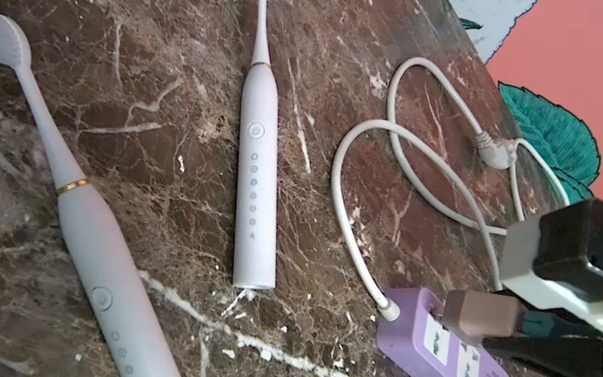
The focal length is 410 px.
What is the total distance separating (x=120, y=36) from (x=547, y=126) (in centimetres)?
68.5

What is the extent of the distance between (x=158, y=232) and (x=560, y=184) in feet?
2.271

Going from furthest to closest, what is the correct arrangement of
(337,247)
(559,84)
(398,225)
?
(559,84), (398,225), (337,247)

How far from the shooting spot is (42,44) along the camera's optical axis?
189 mm

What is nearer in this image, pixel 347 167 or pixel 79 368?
pixel 79 368

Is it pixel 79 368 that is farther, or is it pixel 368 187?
pixel 368 187

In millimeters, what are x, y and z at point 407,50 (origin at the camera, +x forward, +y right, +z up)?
(470, 109, 137)

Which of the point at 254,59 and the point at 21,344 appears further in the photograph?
the point at 254,59

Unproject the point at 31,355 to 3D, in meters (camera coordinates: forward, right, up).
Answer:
(0.156, -0.114, -0.066)

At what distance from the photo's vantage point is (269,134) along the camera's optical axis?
257 millimetres

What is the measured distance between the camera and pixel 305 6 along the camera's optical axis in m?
0.354

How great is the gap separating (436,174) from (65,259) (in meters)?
0.374

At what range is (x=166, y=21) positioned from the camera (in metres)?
0.247

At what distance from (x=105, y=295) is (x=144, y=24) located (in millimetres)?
149

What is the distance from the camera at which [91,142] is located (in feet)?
0.641

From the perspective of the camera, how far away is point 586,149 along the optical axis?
72.1 centimetres

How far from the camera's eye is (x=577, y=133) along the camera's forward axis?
708mm

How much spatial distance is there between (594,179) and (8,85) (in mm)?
837

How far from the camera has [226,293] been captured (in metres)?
0.235

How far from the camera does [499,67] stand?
0.670 m

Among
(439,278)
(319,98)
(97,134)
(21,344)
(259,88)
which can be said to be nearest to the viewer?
(21,344)

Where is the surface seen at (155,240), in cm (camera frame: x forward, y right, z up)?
(21.0, -7.8, -2.6)

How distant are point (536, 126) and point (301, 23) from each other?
0.523 meters
